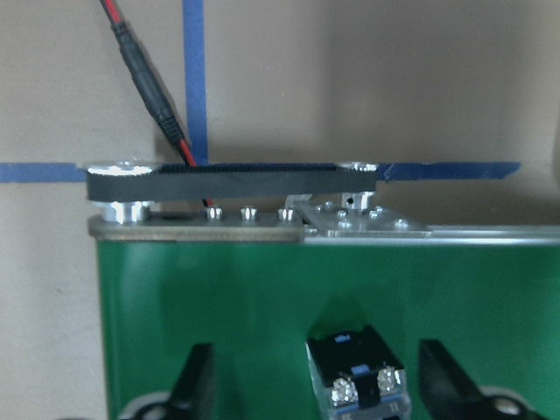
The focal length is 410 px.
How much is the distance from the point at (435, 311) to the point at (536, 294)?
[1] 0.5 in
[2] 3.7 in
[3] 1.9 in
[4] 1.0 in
3
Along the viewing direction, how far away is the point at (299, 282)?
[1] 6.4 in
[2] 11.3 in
1
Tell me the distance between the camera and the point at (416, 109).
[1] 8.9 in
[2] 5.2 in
1
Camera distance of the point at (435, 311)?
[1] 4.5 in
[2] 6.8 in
2
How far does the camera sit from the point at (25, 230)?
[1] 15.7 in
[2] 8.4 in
2
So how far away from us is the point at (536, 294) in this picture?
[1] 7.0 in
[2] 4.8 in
1
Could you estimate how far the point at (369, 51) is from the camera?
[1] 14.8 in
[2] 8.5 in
2
